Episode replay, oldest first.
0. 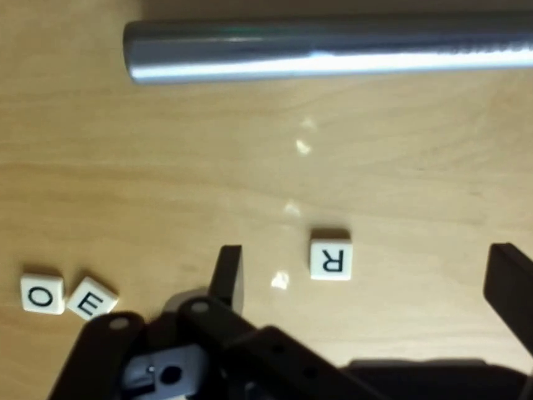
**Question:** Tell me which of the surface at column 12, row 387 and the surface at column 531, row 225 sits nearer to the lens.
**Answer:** the surface at column 531, row 225

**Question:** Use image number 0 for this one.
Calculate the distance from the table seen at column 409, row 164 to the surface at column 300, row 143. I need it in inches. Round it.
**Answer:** around 2 in

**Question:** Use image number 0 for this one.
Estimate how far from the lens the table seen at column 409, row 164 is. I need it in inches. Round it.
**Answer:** around 7 in

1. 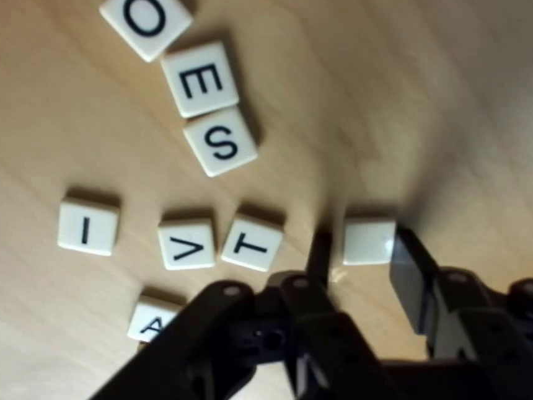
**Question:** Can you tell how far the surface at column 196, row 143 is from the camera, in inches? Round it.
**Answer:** around 6 in

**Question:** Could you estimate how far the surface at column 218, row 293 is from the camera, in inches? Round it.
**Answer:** around 5 in

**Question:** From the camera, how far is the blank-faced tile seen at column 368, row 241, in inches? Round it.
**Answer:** around 7 in

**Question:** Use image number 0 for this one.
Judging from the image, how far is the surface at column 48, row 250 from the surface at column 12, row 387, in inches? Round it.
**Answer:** around 3 in

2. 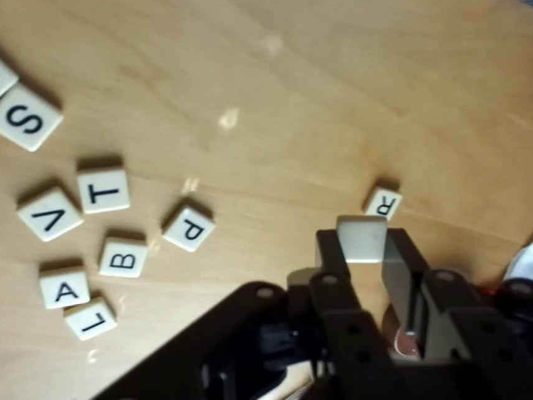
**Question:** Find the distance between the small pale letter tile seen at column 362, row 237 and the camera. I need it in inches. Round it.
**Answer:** around 7 in

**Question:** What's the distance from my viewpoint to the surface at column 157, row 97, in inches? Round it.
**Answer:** around 7 in

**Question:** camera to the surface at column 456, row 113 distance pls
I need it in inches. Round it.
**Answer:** around 9 in

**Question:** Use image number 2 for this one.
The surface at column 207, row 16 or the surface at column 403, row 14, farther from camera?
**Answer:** the surface at column 403, row 14

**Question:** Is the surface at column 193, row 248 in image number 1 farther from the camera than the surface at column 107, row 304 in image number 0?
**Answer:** nope

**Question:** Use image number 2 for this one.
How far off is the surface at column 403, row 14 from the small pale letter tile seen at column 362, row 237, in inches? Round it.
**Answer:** around 4 in

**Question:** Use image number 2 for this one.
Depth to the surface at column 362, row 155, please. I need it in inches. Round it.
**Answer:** around 9 in

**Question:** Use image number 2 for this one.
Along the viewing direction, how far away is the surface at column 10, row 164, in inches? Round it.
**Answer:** around 7 in

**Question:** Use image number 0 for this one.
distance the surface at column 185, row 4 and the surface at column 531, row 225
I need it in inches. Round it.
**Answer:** around 7 in

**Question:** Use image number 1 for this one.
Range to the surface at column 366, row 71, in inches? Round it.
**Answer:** around 5 in

